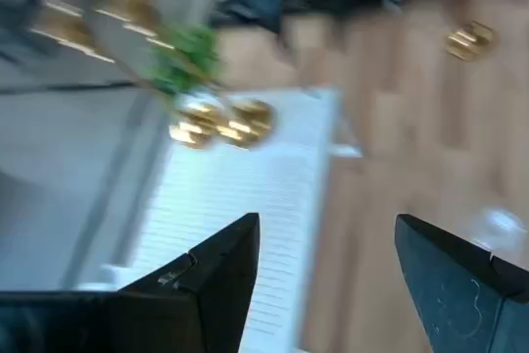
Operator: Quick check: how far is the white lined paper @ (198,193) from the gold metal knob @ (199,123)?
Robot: 95 mm
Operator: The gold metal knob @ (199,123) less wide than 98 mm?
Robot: yes
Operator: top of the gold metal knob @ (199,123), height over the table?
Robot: 169 mm
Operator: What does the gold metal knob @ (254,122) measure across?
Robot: 66 mm
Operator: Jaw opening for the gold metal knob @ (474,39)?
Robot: 72 mm
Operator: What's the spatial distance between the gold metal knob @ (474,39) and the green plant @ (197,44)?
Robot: 461 mm
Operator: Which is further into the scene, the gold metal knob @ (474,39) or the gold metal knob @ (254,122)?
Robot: the gold metal knob @ (474,39)
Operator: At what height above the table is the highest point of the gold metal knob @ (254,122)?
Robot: 157 mm
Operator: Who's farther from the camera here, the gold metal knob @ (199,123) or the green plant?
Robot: the green plant
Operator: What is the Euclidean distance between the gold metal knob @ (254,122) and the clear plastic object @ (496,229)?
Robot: 292 mm
